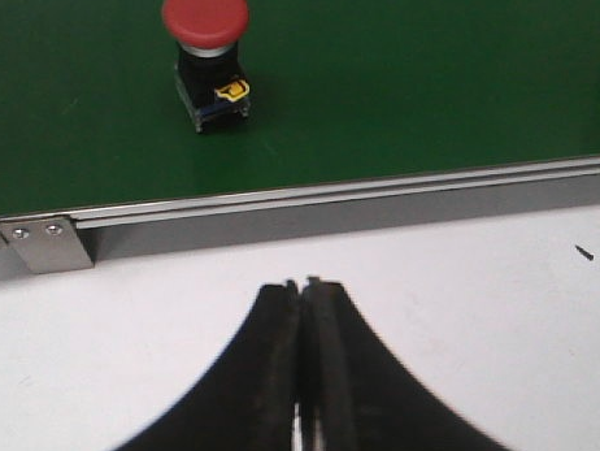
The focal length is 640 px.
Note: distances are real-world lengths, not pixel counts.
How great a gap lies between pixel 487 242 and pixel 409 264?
0.174ft

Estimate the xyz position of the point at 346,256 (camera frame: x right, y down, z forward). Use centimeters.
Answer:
(2.8, 1.9, 39.0)

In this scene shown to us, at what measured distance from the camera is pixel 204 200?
0.322 meters

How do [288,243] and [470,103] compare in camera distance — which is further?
[288,243]

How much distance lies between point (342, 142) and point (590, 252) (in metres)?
0.182

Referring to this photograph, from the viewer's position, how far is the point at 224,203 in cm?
32.7

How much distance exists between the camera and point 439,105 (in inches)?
13.95

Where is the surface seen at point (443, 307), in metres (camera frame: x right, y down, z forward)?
(0.085, 0.048, 0.381)

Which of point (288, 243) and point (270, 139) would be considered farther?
point (288, 243)

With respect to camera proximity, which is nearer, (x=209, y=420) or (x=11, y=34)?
(x=209, y=420)

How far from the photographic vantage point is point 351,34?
1.216 ft

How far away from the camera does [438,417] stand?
0.247 ft

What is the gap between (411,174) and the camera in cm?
33.7

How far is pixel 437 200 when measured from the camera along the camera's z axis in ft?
1.347

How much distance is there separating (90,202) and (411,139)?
0.170 meters

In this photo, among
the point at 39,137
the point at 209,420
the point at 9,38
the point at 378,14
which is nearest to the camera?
the point at 209,420

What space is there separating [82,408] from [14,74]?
18.1cm

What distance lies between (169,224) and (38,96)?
0.341 ft

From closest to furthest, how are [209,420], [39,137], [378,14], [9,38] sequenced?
[209,420] → [39,137] → [9,38] → [378,14]

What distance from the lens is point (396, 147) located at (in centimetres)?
34.1

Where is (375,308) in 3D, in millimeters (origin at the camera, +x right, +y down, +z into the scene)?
(45, 48, 378)

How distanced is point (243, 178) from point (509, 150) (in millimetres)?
146

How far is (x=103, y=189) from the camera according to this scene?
318mm
